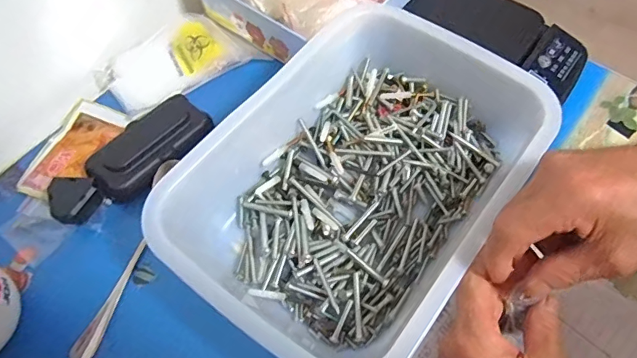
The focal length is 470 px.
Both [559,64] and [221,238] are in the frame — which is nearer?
[221,238]

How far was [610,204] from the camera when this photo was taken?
24.7 centimetres

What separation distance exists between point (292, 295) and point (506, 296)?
0.510 ft

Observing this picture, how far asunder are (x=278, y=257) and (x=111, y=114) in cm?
21.8

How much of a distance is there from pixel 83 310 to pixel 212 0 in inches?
12.52

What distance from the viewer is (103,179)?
0.399 metres

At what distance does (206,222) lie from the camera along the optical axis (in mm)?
385

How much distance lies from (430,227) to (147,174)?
240 millimetres

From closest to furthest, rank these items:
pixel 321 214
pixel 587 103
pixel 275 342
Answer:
pixel 275 342 < pixel 321 214 < pixel 587 103

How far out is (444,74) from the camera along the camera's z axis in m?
0.422

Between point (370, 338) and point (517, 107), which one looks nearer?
point (370, 338)

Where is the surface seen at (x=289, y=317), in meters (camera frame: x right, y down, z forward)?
(-0.021, 0.103, 0.352)

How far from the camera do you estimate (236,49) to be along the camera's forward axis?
0.483 metres

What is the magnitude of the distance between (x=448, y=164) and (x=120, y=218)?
0.281m

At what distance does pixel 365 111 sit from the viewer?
43.3 centimetres

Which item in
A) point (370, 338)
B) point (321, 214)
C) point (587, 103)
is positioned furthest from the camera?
point (587, 103)

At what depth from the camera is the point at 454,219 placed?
0.383 m

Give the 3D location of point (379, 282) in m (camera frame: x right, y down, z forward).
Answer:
(0.047, 0.079, 0.355)

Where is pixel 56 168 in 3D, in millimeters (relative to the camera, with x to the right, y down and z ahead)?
(-220, -8, 419)

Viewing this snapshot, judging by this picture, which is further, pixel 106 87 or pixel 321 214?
pixel 106 87

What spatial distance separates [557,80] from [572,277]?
0.241m

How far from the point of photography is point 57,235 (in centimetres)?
40.0

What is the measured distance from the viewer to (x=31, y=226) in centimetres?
40.3
